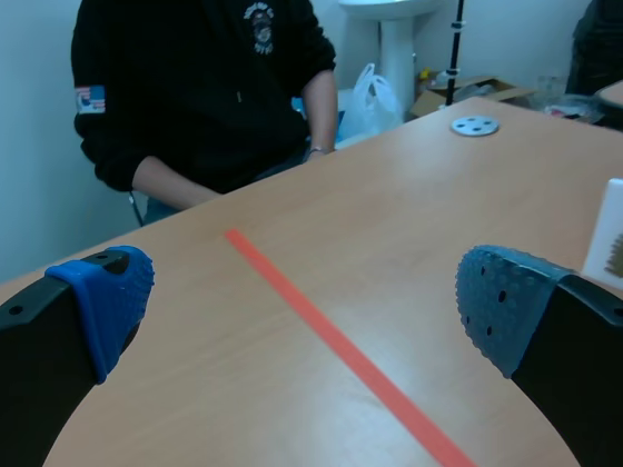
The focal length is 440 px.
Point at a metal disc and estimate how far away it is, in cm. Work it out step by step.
Pixel: (475, 125)
Opposite edges: (451, 126), (498, 126)
Size in pixels = 498 - 451 = 47 px
True size ≈ 7.5 cm
Depth = focal length * true size / size in pixels = 440 * 7.5 / 47 = 70.2 cm
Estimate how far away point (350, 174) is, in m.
0.66
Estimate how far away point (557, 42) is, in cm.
218.5
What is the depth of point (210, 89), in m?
0.81
